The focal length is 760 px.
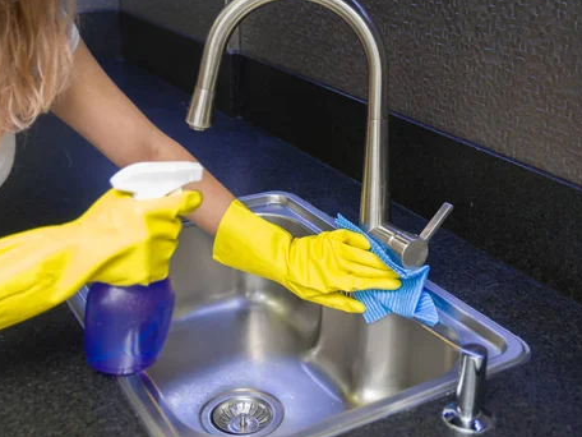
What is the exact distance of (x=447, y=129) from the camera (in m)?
1.18

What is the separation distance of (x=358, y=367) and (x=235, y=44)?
91cm

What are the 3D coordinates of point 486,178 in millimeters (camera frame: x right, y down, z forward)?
(289, -59, 1103)

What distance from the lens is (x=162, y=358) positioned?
116cm

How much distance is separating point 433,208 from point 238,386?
42cm

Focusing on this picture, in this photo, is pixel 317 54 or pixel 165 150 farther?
pixel 317 54

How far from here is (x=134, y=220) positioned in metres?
0.78

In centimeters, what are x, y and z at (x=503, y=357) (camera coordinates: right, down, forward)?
(25, 16, 87)

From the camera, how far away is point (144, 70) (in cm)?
220

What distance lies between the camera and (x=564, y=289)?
1.01m

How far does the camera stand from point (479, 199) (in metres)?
1.12

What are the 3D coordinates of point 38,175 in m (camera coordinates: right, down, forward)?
(-0.49, -0.08, 1.51)

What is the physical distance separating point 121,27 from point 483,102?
1467 mm

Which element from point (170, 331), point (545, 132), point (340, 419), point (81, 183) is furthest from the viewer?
point (81, 183)

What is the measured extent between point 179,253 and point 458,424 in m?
0.61

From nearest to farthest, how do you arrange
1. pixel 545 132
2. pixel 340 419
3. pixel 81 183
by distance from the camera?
pixel 340 419, pixel 545 132, pixel 81 183

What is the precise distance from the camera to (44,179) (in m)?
1.48

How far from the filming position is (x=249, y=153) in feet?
5.14

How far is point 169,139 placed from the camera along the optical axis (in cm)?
116

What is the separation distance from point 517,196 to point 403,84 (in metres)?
0.31

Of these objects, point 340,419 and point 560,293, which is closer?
point 340,419

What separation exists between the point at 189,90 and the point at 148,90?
0.41ft

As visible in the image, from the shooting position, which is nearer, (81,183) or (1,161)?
(1,161)
